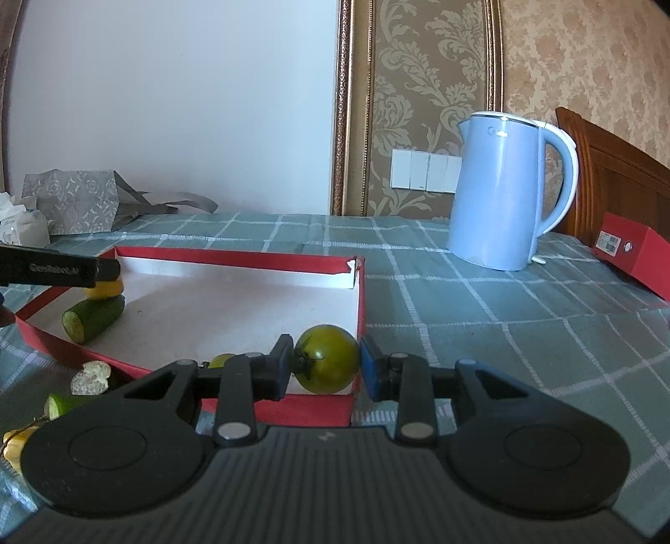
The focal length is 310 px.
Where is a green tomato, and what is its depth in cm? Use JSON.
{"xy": [329, 358], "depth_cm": 12.7}
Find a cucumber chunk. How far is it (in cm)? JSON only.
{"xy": [94, 318], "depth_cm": 21.6}
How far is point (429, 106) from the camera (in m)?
0.613
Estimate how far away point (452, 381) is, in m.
0.085
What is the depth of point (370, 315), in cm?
29.7
